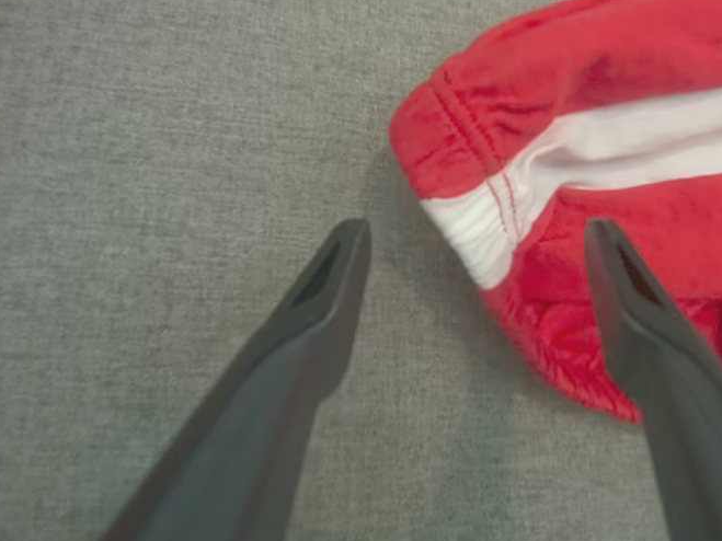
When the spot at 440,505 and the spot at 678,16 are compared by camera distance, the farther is the spot at 440,505.
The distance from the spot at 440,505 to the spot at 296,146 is 9.4 cm.
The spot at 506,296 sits 11.7 cm from the camera.
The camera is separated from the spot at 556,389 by 13.7 cm.
